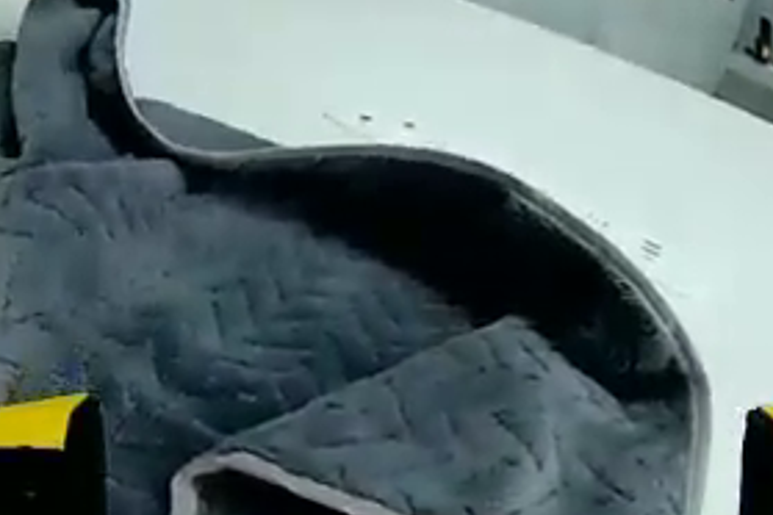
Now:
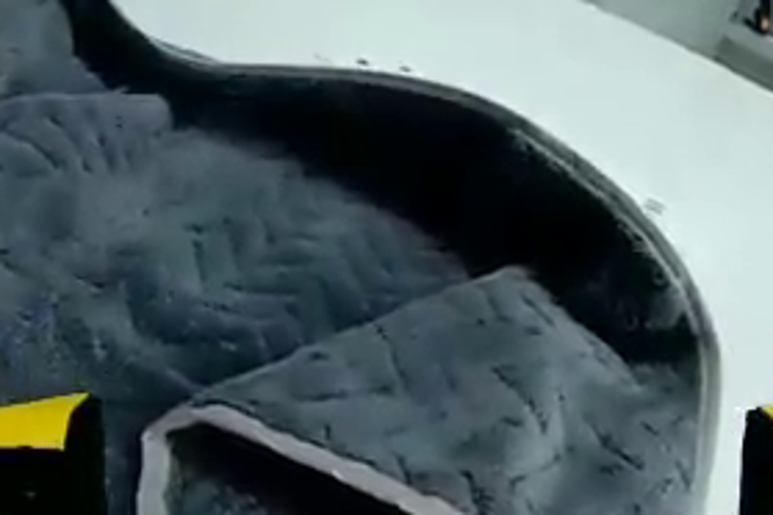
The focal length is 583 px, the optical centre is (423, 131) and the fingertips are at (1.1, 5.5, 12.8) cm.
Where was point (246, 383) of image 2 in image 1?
[265, 431]
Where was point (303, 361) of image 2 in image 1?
[318, 410]
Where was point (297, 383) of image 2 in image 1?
[313, 431]
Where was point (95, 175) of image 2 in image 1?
[117, 240]
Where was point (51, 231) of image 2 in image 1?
[78, 292]
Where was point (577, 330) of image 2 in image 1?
[573, 374]
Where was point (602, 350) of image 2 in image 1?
[596, 392]
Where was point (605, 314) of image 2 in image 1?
[598, 358]
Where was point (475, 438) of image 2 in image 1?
[475, 477]
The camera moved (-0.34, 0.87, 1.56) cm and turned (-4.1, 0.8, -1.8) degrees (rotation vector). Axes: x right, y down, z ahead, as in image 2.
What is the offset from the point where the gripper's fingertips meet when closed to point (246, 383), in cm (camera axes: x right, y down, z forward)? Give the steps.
Same point in image 1: (265, 431)
Lens distortion: too large to triangulate
Estimated depth: about 14.7 cm
Right of the camera: about -4.9 cm
Down from the camera: about 7.0 cm
Offset = (right, down, depth) - fingertips = (-4.9, 7.0, 14.7) - (1.1, 5.5, 12.8) = (-6.0, 1.5, 1.9) cm
Between the fingers? no
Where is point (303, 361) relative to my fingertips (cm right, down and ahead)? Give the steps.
Same point in image 1: (318, 410)
Lens distortion: too large to triangulate
Estimated depth: about 16.0 cm
Right of the camera: about -3.5 cm
Down from the camera: about 6.8 cm
Offset = (right, down, depth) - fingertips = (-3.5, 6.8, 16.0) - (1.1, 5.5, 12.8) = (-4.6, 1.3, 3.2) cm
Between the fingers? no
